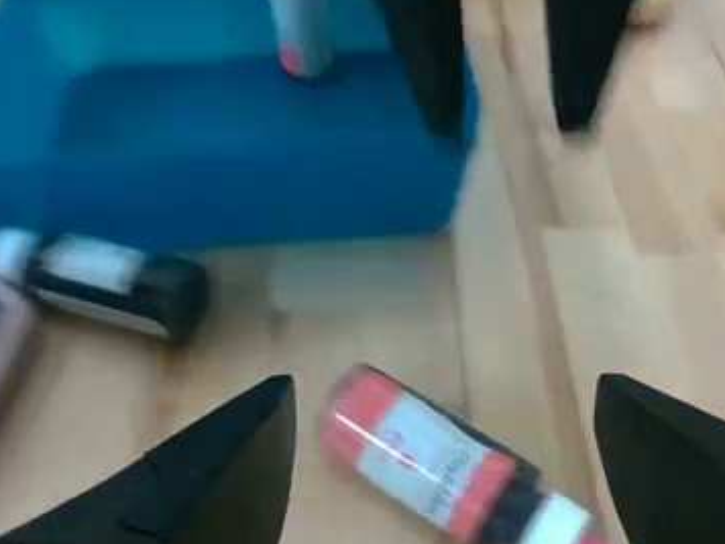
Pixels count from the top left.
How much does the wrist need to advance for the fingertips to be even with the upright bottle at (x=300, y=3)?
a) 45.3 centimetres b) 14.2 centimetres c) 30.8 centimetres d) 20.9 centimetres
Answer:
c)
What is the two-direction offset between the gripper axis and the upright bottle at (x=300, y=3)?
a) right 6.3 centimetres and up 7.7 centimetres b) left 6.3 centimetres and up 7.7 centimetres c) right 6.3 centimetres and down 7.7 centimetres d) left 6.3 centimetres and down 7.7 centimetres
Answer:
b)
